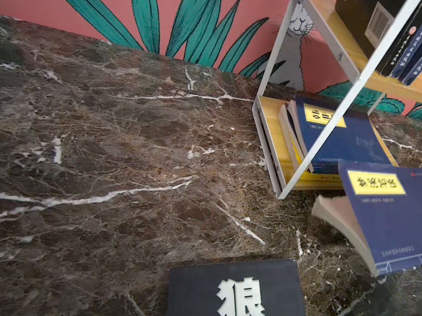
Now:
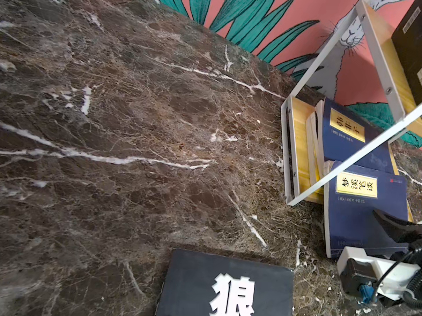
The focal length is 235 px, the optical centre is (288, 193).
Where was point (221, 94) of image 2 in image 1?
[190, 112]
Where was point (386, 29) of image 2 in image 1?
[330, 3]
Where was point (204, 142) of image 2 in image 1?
[181, 161]
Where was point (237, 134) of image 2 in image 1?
[213, 146]
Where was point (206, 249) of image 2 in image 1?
[205, 261]
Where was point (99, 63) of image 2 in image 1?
[63, 114]
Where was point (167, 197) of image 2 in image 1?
[156, 221]
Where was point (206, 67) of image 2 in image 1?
[170, 91]
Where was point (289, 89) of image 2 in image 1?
[255, 91]
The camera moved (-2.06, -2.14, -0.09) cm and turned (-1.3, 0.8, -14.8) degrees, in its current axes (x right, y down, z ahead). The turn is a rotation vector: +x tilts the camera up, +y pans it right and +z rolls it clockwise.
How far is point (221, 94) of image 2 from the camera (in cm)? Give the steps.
In image 1: (190, 112)
Lens distortion: small, but non-square pixels can throw off triangulation
Depth ≈ 39.8 cm
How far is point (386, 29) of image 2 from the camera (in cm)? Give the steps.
In image 1: (330, 3)
Lens distortion: small, but non-square pixels can throw off triangulation
Depth ≈ 32.2 cm
